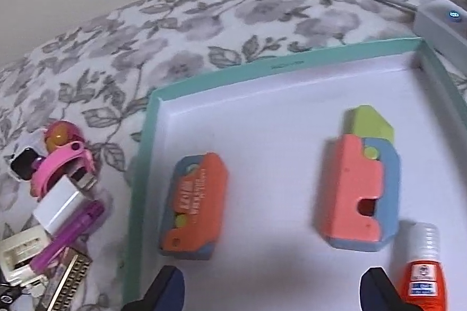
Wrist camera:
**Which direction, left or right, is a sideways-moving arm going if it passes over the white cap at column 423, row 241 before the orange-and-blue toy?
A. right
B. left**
B.

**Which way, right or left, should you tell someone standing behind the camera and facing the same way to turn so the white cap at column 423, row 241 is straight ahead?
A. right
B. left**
A.

